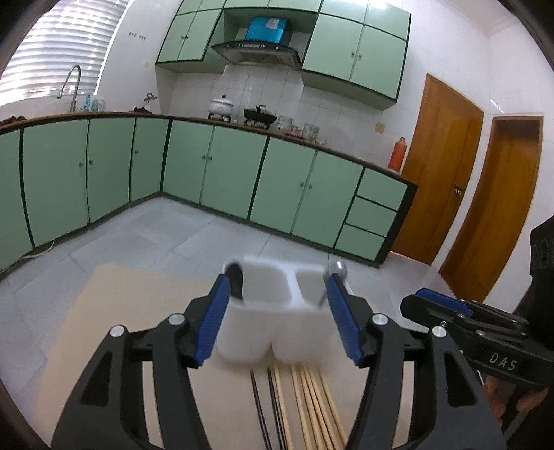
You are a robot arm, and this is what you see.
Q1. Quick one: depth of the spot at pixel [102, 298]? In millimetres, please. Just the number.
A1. 235

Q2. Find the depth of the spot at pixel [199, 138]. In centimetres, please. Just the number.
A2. 159.0

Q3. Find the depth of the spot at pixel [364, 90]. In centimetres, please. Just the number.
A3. 133.2

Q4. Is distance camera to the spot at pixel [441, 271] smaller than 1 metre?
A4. no

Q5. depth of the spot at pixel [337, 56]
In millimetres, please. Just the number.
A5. 1212

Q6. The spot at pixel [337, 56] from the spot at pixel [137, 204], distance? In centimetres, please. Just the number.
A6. 207.2

